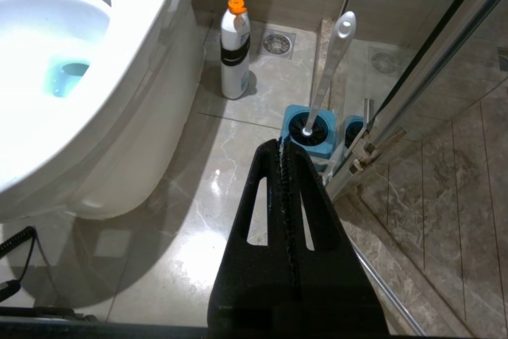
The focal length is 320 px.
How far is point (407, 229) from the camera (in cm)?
70.8
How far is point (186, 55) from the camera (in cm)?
72.9
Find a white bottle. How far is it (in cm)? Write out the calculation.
Position in the image: (234, 51)
Endpoints: (220, 48), (249, 48)
Size in the image = 249 - 220 = 29 px
True size ~ 6.7 cm
Distance from the camera = focal length * true size / size in the image = 320 * 6.7 / 29 = 73.9 cm
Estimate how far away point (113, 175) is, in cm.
57.9
